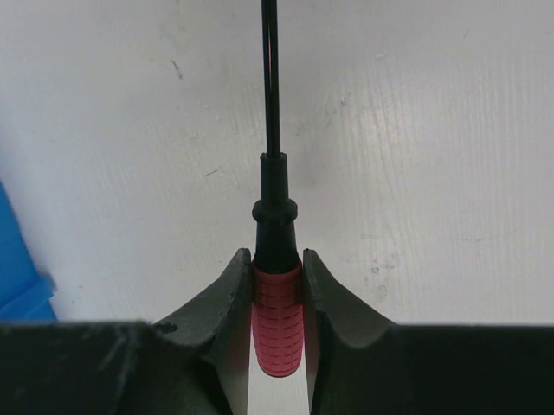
At what distance from the camera does pixel (x=20, y=231) appear (centimeters)?
=> 28.2
When you look at this picture and think about how far things are from the camera, which would you say is nearer, pixel (x=369, y=46) or pixel (x=467, y=373)?
=> pixel (x=467, y=373)
Is pixel (x=229, y=223) less than 55 centimetres away from where the picture was taken? Reply YES or NO.
=> YES
How far does pixel (x=132, y=194) sit from pixel (x=229, y=223) (centimeters)?
=> 7.2
